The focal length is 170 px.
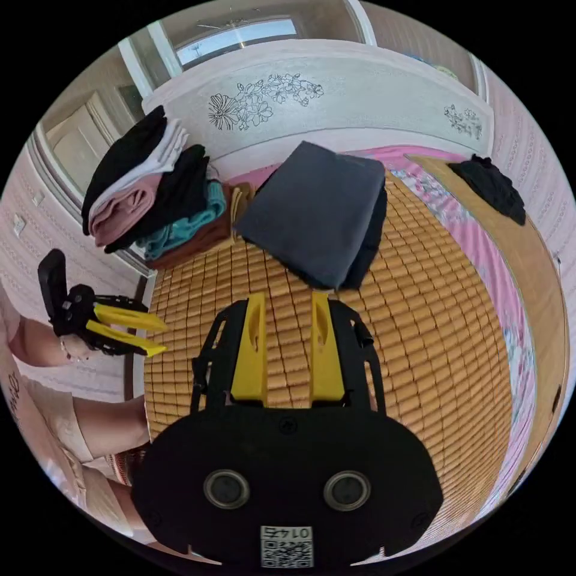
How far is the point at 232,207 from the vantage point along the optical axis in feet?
1.564

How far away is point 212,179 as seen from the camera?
1.297 ft
